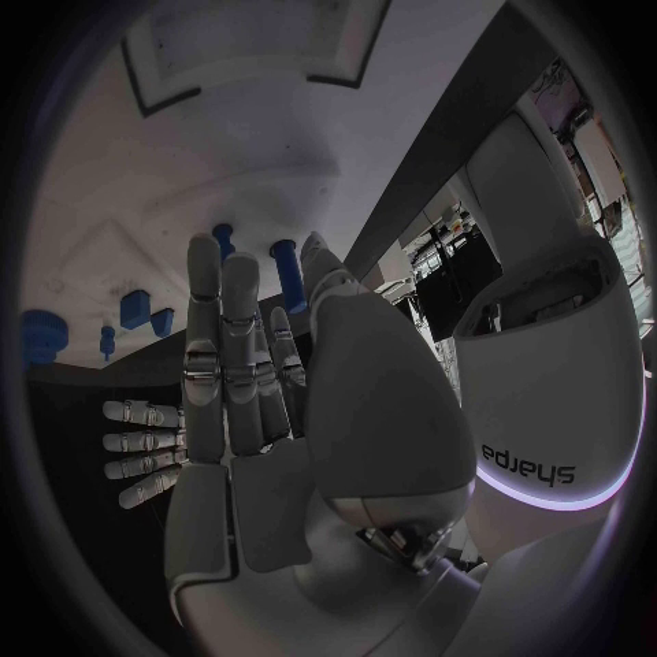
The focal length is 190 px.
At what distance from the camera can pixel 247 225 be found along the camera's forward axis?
10.0 cm

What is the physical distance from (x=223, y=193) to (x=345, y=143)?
66 mm

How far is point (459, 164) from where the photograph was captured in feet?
0.385

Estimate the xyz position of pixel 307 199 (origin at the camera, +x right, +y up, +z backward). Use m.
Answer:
(-0.010, 0.064, -0.103)

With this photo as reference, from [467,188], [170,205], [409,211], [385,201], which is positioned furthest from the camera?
[467,188]

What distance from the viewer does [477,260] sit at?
0.741m

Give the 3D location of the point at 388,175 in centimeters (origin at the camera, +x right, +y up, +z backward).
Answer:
(4.7, 8.8, -11.1)

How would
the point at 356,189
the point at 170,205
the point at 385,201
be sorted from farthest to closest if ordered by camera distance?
the point at 385,201 > the point at 356,189 > the point at 170,205

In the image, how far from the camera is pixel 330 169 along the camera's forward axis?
0.091 metres

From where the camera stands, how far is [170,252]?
0.084 meters

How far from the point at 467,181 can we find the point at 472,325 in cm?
19.6

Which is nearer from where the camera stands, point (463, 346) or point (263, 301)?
point (463, 346)

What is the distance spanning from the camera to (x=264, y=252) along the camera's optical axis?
13.3cm

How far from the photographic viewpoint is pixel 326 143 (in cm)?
7.6

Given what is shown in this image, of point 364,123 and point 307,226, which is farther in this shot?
point 307,226

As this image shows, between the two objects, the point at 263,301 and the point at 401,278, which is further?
the point at 401,278

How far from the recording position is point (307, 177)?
0.289 ft

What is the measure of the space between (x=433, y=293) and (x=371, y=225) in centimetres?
105.6

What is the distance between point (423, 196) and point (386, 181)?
0.069 m

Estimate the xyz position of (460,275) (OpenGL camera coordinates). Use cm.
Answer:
(73.0, 22.2, -80.5)

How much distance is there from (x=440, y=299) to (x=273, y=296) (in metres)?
1.076

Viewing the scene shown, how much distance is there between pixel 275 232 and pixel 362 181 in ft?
0.217

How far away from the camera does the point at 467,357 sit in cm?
16.1
